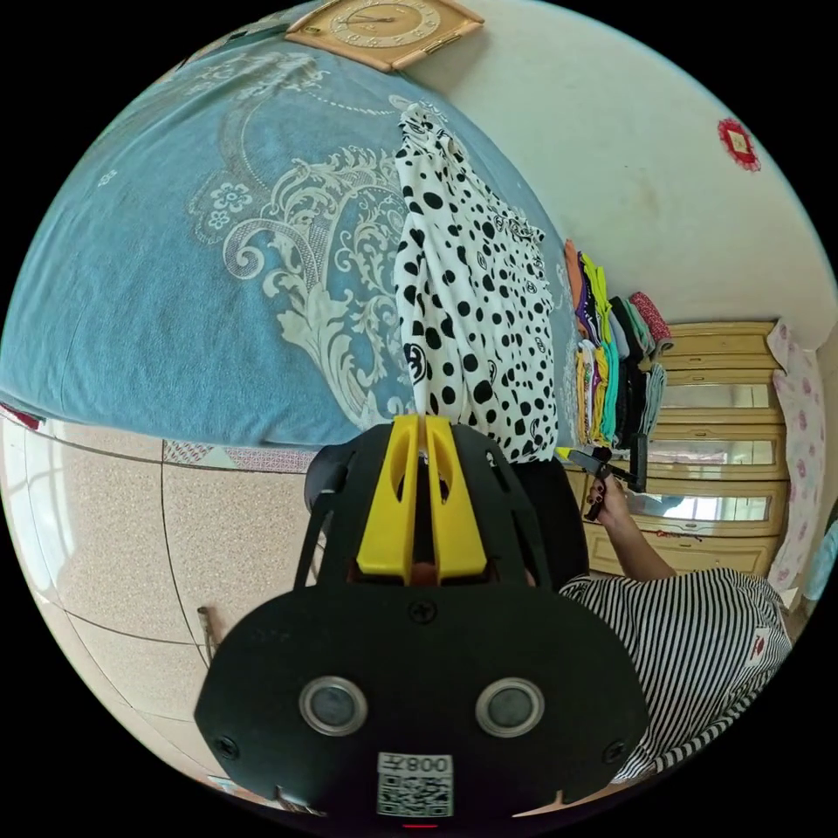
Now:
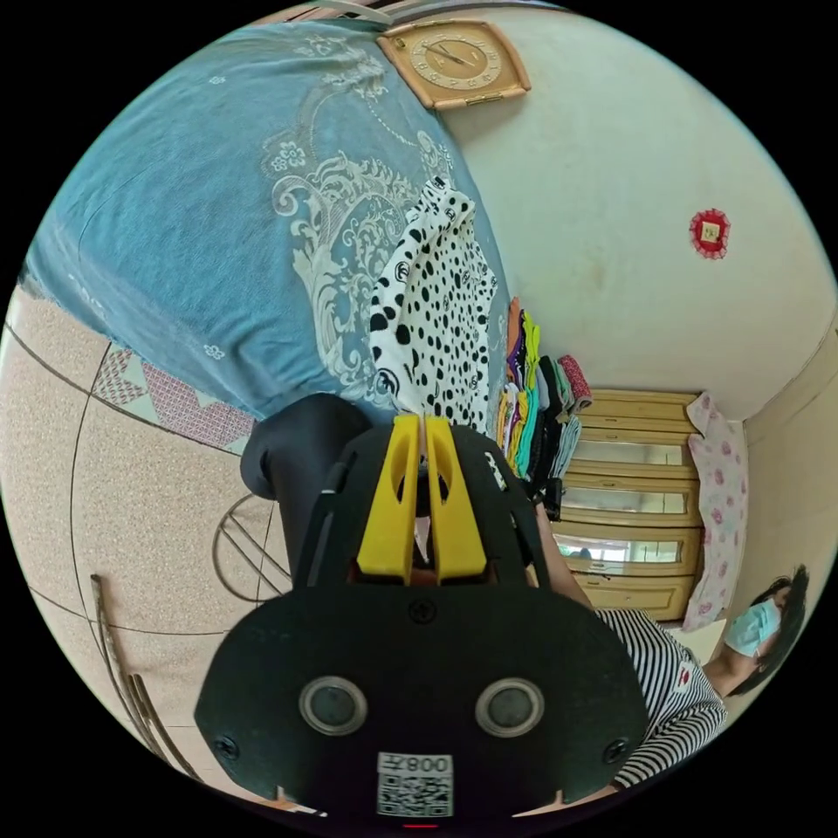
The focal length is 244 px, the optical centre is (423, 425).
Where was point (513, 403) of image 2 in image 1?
[591, 363]
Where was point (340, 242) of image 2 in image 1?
[335, 271]
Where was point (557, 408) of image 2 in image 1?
[638, 355]
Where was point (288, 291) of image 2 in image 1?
[289, 371]
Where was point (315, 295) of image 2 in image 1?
[324, 357]
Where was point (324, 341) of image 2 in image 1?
[351, 406]
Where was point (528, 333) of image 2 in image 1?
[592, 278]
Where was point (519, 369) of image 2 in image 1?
[591, 321]
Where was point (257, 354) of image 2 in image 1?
[286, 439]
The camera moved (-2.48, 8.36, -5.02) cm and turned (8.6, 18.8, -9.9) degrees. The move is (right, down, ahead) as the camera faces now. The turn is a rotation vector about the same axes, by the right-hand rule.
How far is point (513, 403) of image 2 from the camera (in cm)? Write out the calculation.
In image 1: (591, 363)
Lens distortion: too large to triangulate
Estimated depth ≈ 103.0 cm
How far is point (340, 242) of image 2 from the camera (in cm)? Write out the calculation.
In image 1: (335, 271)
Lens distortion: too large to triangulate
Estimated depth ≈ 23.8 cm
